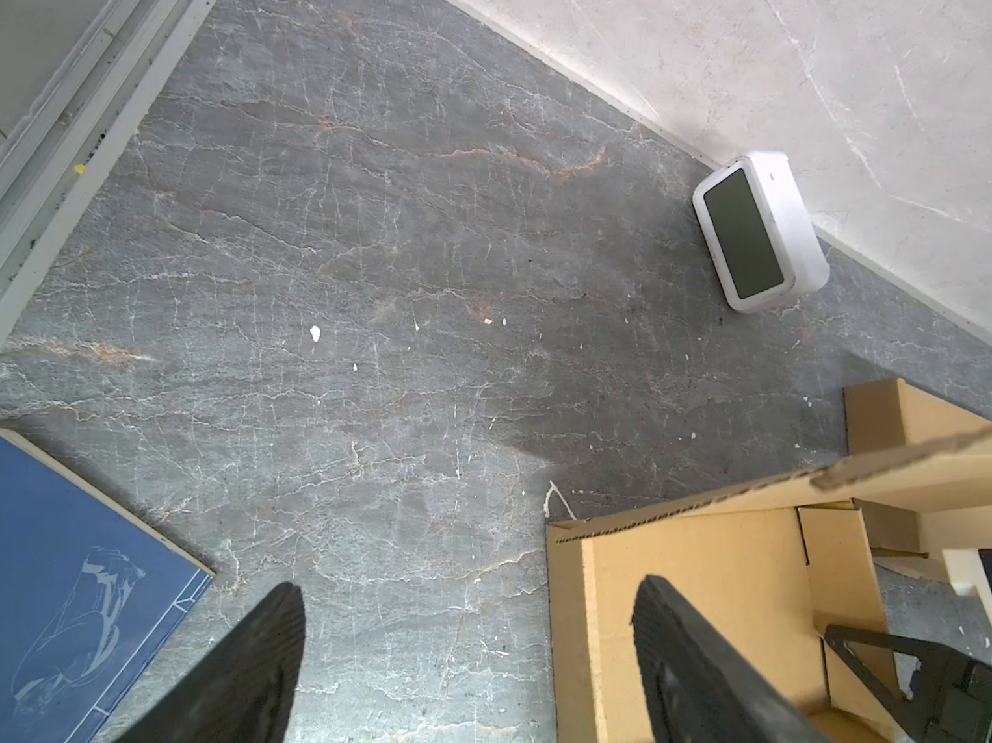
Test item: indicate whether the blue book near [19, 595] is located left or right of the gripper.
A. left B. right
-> A
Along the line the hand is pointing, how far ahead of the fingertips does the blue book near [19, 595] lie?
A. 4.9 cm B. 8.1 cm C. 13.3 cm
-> B
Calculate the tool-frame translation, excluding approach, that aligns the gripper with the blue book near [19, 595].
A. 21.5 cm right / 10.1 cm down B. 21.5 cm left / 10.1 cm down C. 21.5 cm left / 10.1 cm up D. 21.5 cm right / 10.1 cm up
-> B
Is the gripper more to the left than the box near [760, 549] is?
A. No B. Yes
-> B
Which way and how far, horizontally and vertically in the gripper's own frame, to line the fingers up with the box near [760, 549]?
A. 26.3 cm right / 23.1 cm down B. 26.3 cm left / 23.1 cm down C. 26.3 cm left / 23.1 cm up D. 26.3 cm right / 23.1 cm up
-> A
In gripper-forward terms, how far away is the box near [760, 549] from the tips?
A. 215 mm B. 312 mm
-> A
